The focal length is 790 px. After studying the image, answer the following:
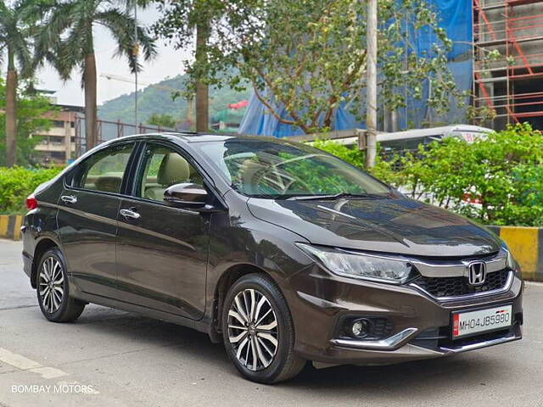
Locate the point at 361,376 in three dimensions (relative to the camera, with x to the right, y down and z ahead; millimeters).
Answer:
(545, 1052, 4828)

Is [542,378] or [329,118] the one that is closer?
[542,378]

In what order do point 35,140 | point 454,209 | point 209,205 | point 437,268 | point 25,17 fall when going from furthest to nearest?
point 35,140
point 25,17
point 454,209
point 209,205
point 437,268

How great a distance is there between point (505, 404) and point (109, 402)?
6.98 feet

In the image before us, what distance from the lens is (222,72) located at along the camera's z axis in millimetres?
24703

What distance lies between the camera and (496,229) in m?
9.06

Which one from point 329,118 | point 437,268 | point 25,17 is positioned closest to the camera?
point 437,268

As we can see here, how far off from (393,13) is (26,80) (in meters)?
27.9

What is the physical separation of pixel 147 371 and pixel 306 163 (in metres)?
1.81

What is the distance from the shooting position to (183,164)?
17.9 feet

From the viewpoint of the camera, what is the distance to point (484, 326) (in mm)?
4406

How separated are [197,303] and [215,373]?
0.45 m

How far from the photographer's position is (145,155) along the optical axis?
5797mm

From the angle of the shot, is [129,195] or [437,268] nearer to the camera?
[437,268]

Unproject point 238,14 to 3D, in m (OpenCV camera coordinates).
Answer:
(-0.98, -5.66, 23.77)

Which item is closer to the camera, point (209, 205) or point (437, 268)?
point (437, 268)

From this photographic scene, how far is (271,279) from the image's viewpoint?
14.8 feet

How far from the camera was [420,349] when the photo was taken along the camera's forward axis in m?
4.21

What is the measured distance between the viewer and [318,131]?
21.7 meters

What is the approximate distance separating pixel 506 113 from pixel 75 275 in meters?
23.2

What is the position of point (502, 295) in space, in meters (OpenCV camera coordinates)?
(1.32, 0.53, 4.52)

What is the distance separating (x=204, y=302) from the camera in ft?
16.1

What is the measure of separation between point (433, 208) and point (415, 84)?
18006 millimetres
